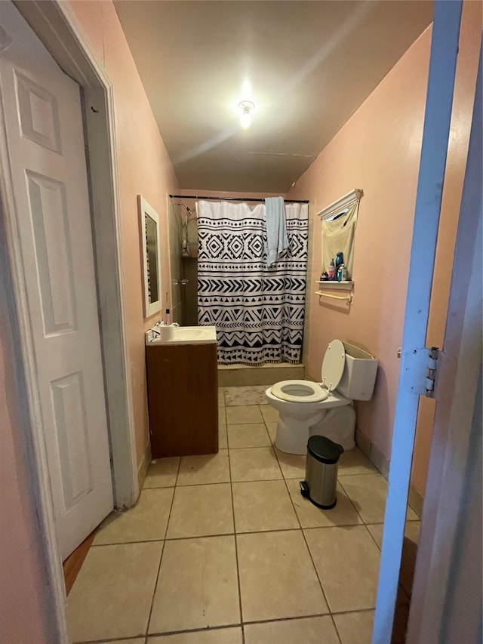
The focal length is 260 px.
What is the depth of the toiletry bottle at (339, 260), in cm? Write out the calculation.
Endpoints: (338, 252), (338, 271)
Physical span ≈ 15.4 cm
Span in pixels = 271 - 252 = 19 px
Distance = focal length · physical span / span in pixels = 260 · 15.4 / 19 = 210.7 cm
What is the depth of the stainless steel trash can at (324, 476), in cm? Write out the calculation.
Endpoints: (325, 437), (316, 506)
Physical span ≈ 37.8 cm
Span in pixels = √((325 - 316)² + (506 - 437)²) = 70 px
Distance = focal length · physical span / span in pixels = 260 · 37.8 / 70 = 140.4 cm
